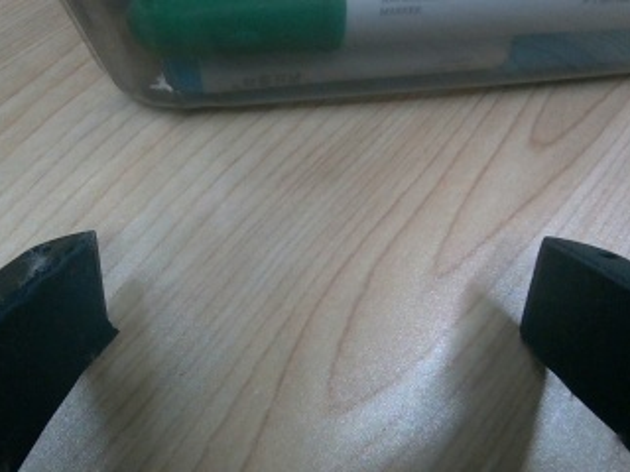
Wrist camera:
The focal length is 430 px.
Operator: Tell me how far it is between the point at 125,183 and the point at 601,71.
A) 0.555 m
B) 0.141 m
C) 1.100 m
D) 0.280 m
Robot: B) 0.141 m
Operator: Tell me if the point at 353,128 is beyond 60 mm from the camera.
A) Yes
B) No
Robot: A) Yes
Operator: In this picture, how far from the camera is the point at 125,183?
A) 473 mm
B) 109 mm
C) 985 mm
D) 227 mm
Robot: B) 109 mm
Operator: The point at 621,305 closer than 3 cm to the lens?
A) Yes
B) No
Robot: B) No
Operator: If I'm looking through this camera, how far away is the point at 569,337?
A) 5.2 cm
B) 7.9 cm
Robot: B) 7.9 cm
